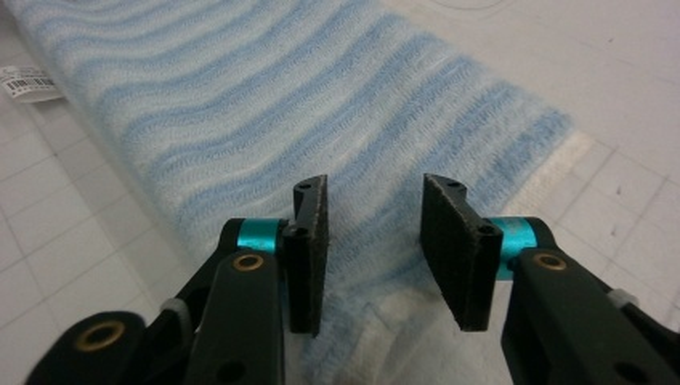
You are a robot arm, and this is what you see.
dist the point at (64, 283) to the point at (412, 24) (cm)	18
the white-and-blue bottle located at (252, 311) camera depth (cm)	No white-and-blue bottle in view
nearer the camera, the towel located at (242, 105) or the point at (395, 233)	point at (395, 233)
